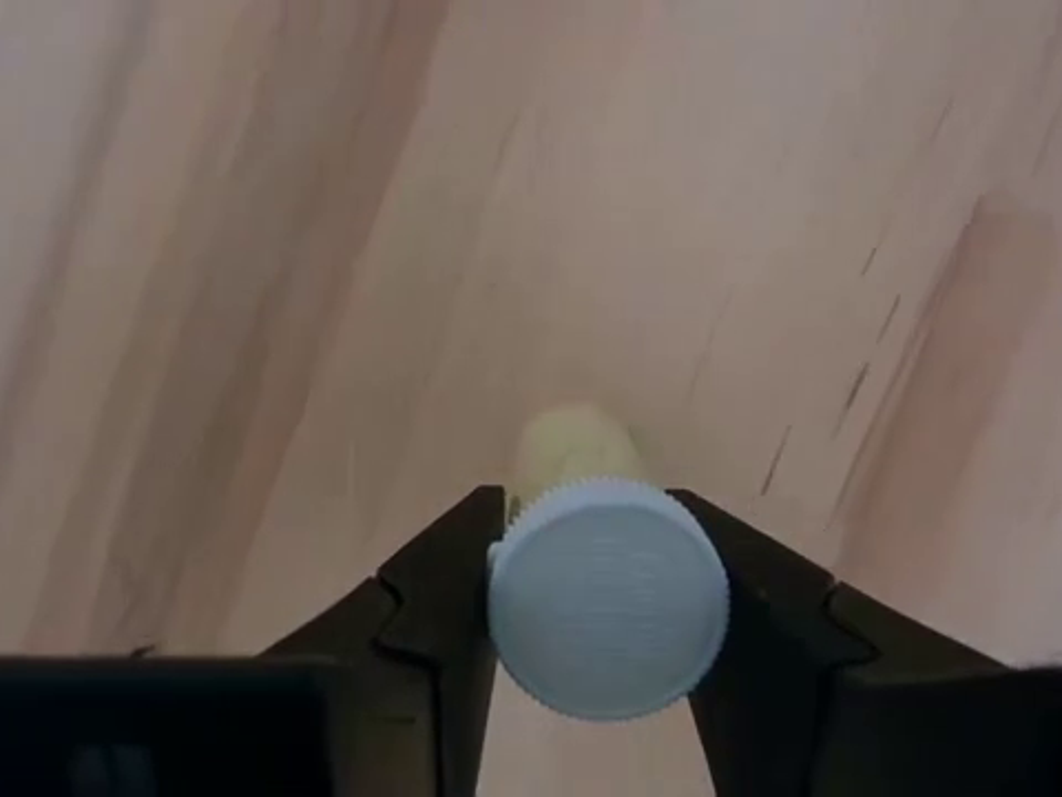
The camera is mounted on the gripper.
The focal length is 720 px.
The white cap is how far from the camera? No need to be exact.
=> roughly 78 millimetres
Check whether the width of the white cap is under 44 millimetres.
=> yes
